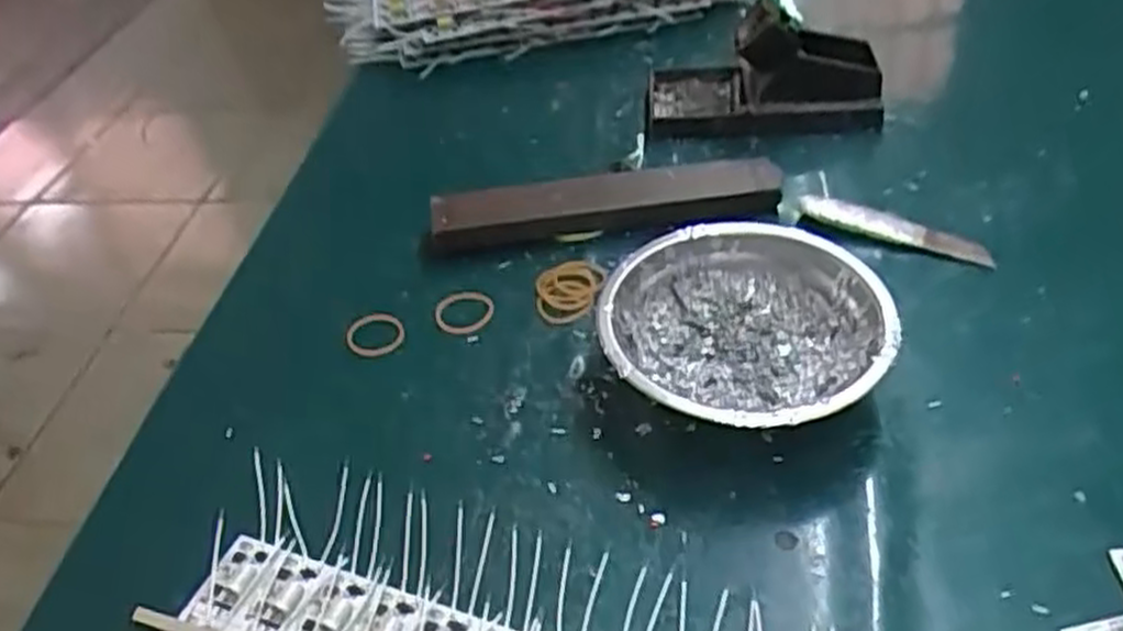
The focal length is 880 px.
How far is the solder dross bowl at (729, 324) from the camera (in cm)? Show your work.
Edge pixels: (596, 324), (902, 324)
True size parallel to the image plane ≈ 14.0 cm
Size in the image = 902 - 596 = 306 px
Distance from the camera = focal length * true size / size in the image = 880 * 14.0 / 306 = 40.3 cm
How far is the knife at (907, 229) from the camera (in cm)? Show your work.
Edge pixels: (796, 201), (992, 257)
True size parallel to the image plane ≈ 10.9 cm
Size in the image = sqrt((992 - 796)^2 + (257 - 201)^2) = 204 px
Distance from the camera = focal length * true size / size in the image = 880 * 10.9 / 204 = 47.0 cm
